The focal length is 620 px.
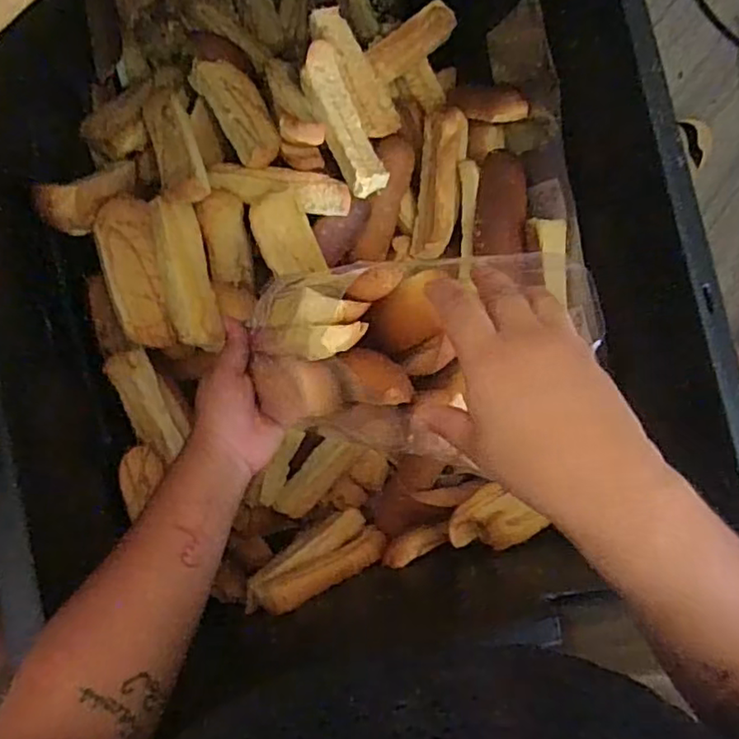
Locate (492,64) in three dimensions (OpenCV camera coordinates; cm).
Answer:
(11.7, -29.0, 59.0)

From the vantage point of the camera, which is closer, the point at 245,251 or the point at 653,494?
the point at 653,494

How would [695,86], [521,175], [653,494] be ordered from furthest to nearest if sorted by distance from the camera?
[695,86] > [521,175] > [653,494]

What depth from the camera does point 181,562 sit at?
1.195 ft

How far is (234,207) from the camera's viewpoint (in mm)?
553

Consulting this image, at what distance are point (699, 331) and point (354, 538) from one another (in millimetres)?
338

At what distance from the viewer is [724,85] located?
33.06 inches

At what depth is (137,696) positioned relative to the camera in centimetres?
31.5

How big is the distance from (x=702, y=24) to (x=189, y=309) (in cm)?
80.6

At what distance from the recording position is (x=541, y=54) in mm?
519

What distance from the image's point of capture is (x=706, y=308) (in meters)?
0.418

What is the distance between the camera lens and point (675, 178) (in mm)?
423

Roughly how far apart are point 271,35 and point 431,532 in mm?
584

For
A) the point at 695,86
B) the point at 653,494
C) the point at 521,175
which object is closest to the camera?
the point at 653,494

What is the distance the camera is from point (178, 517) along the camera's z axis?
0.375 m

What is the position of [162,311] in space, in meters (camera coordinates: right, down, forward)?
(-0.163, -0.046, 0.488)

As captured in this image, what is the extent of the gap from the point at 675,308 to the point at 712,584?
9.42 inches

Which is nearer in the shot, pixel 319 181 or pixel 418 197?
pixel 319 181

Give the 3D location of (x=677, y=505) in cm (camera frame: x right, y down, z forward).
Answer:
(12.2, 5.4, 24.5)

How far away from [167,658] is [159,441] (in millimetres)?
209

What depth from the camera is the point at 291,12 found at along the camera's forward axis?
0.758 meters

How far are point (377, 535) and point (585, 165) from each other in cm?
37.3

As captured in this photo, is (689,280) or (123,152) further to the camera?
(123,152)
